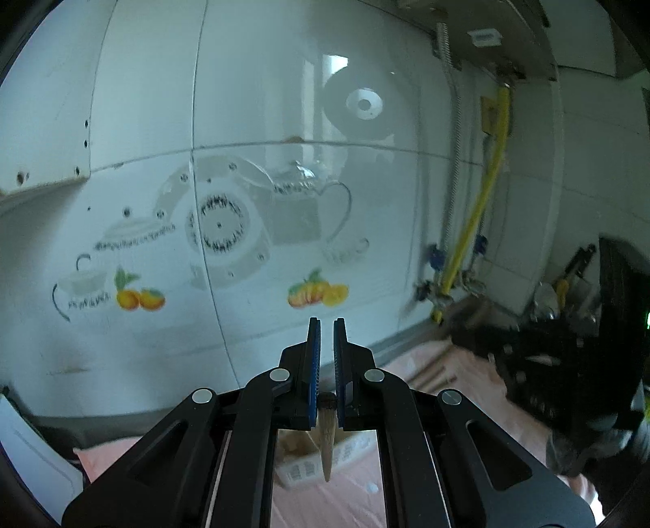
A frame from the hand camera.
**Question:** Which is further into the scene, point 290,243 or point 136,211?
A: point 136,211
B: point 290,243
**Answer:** B: point 290,243

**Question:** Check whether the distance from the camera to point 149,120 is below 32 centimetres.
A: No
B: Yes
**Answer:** B: Yes

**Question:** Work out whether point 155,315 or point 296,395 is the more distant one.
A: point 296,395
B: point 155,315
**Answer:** B: point 155,315

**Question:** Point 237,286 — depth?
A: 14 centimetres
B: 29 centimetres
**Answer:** B: 29 centimetres

